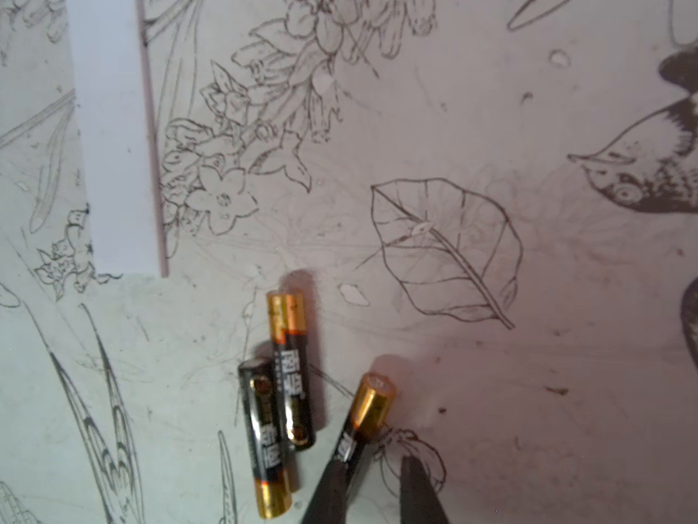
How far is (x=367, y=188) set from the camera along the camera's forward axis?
102mm

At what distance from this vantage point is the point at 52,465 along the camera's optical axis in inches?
5.63

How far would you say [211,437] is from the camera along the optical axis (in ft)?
0.404

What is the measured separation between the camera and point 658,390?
0.086 metres

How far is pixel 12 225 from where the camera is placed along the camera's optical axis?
0.452 ft

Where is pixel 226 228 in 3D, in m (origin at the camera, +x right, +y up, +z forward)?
(-0.037, 0.009, 0.115)

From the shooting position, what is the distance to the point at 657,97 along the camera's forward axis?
0.082 meters

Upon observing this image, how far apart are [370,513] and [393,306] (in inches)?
2.36

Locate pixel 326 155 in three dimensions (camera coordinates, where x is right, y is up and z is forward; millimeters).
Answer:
(-6, 28, 105)

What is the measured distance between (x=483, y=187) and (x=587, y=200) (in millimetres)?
25

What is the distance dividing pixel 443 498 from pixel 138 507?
0.108 m

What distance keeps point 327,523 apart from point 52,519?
0.454 ft

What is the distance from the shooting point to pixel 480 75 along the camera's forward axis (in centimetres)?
9.2

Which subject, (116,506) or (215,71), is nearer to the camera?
(215,71)

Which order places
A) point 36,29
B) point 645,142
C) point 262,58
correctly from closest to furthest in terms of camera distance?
point 645,142, point 262,58, point 36,29

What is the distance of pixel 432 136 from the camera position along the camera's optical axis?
9.7cm

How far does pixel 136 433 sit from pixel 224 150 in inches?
3.76

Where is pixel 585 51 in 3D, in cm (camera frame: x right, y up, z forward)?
(5.6, 4.7, 8.5)

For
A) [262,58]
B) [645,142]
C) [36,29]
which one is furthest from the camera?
[36,29]

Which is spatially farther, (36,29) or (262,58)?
(36,29)

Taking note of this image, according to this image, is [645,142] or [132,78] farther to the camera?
[132,78]

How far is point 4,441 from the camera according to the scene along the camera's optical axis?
0.148m

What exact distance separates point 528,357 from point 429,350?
26mm
